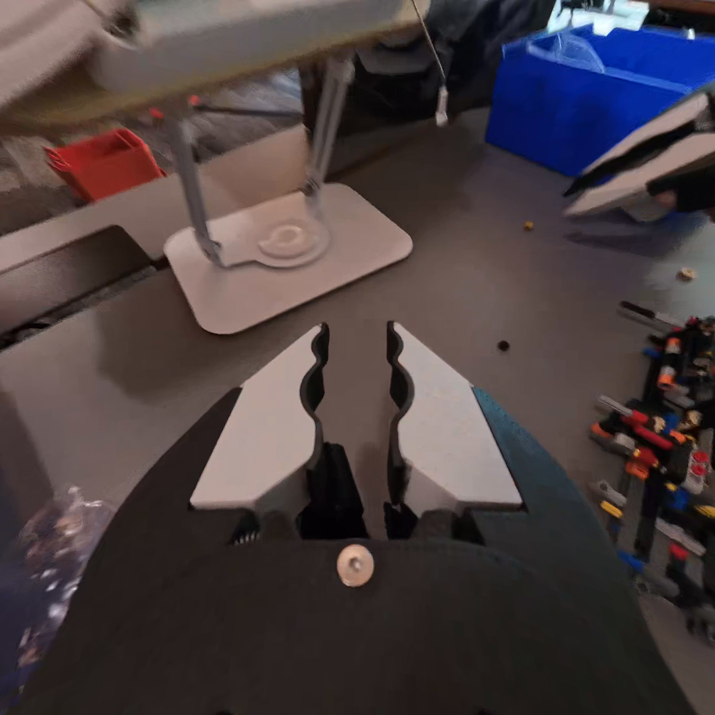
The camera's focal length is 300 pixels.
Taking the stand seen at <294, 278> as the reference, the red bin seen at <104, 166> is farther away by 1201 mm.
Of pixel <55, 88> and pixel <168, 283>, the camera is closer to pixel <55, 88>.
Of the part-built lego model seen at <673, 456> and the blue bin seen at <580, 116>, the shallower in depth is the part-built lego model.
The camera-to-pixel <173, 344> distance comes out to 252 mm.
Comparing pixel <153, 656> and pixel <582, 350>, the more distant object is pixel <582, 350>.
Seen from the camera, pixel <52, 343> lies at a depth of 252 mm.
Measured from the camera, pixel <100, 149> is 1640 mm away.
